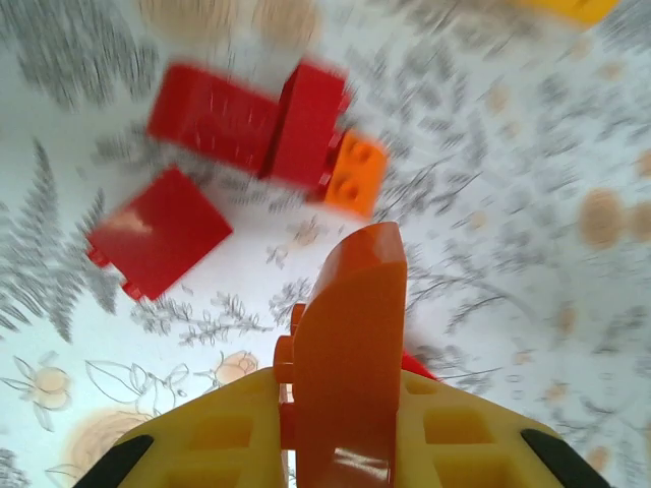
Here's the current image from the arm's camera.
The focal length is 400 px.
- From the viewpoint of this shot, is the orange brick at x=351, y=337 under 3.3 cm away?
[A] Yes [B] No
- B
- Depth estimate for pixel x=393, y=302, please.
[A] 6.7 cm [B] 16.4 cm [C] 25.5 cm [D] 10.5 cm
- A
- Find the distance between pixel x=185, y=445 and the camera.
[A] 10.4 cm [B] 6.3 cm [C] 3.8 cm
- B
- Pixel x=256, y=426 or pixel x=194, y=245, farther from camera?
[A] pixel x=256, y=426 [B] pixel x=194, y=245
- B
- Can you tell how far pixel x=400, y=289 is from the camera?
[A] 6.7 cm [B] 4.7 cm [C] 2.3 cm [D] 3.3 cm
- A
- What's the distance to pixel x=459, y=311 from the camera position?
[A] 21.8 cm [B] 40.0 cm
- A
